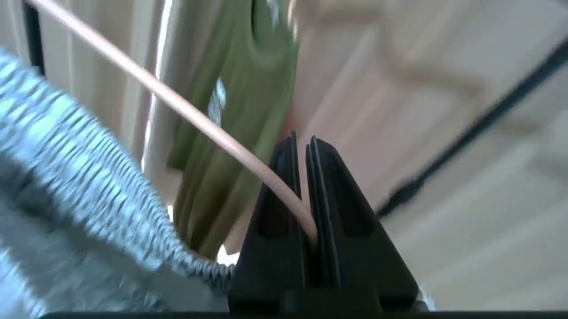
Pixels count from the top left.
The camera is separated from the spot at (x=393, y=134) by 64.2 centimetres.
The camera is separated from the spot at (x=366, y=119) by 64.1 centimetres.
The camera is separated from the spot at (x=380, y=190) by 76.6 centimetres.
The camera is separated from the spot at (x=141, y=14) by 59.6 centimetres.
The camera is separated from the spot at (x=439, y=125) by 60.4 centimetres.
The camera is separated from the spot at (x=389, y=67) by 55.6 centimetres.
